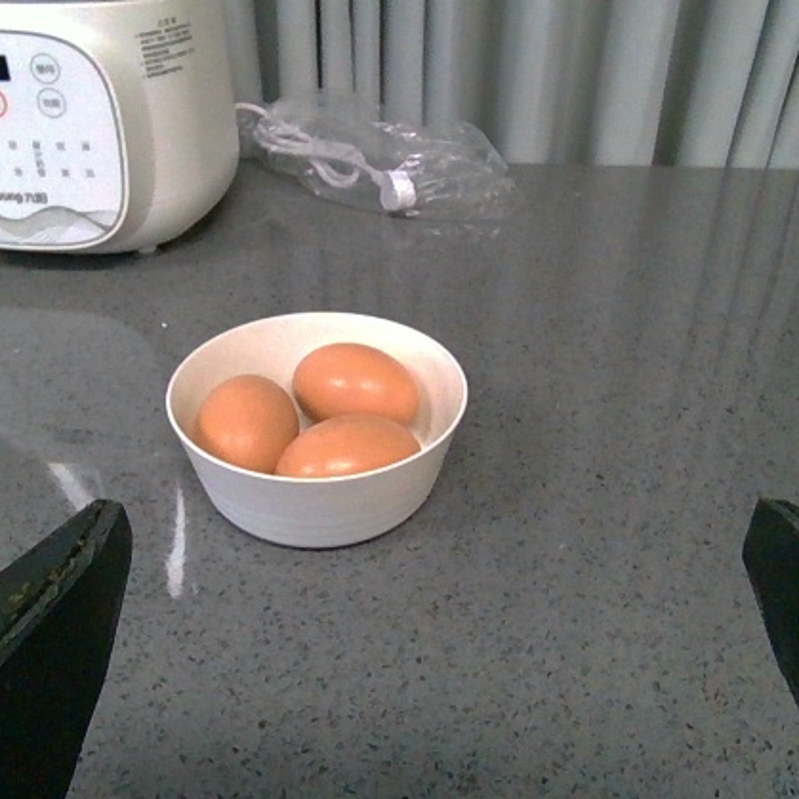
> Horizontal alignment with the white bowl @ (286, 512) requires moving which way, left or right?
left
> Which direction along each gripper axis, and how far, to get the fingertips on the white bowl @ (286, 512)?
left: 35 mm, down: 114 mm and forward: 129 mm
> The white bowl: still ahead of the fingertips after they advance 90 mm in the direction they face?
yes
